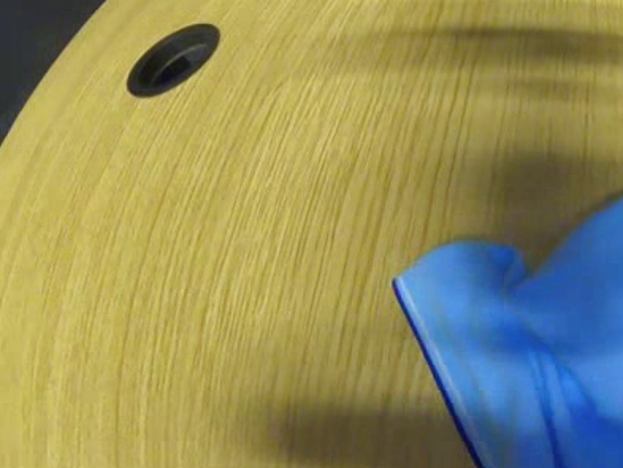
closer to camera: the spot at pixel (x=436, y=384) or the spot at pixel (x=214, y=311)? The spot at pixel (x=436, y=384).
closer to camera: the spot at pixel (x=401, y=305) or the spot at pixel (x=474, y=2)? The spot at pixel (x=401, y=305).
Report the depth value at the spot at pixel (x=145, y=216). 21.7 centimetres.
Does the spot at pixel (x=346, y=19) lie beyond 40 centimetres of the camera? No.
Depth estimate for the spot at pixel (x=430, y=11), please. 21.2 centimetres.
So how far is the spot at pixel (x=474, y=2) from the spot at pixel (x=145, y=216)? 17.8 centimetres.
